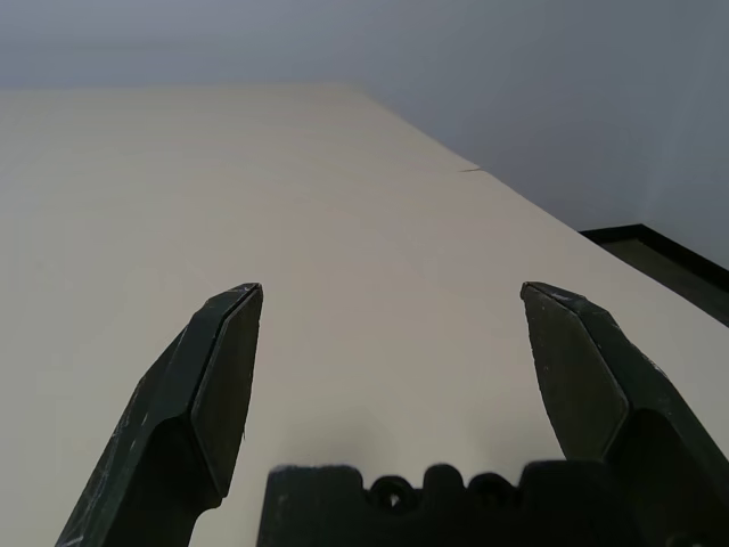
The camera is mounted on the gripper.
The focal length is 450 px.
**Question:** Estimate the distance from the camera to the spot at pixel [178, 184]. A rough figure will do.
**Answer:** around 43 cm

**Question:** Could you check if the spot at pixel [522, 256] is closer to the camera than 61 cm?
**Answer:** yes

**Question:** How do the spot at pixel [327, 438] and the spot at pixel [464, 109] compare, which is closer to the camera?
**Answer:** the spot at pixel [327, 438]

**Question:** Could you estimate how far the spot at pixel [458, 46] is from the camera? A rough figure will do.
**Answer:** around 101 cm

